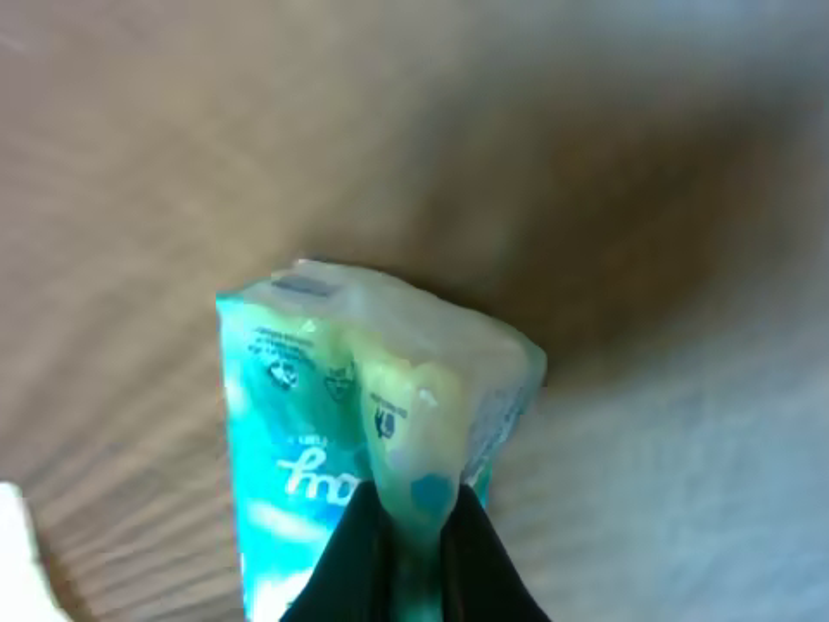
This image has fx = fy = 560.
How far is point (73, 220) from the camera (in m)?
0.140
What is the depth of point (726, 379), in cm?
9.8
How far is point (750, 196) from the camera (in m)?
0.089
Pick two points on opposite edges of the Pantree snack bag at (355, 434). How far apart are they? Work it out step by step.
True size: about 5.0 cm
Endpoints: (231, 446), (515, 420)
Apparent size = sqrt((515 - 231)^2 + (446 - 420)^2) = 285 px
